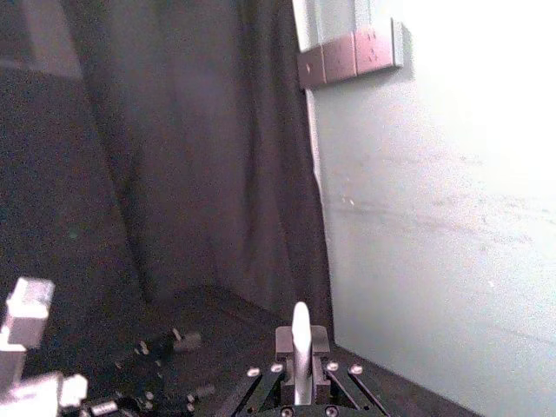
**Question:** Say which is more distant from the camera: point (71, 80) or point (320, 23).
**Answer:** point (320, 23)

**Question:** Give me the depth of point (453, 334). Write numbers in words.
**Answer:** seven hundred forty-seven millimetres

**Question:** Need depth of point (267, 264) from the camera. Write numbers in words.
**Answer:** nine hundred fifty-six millimetres

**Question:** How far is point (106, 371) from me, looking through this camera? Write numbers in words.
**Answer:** three hundred eighty-one millimetres

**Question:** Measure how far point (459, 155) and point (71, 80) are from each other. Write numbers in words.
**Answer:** seven hundred eighty-three millimetres

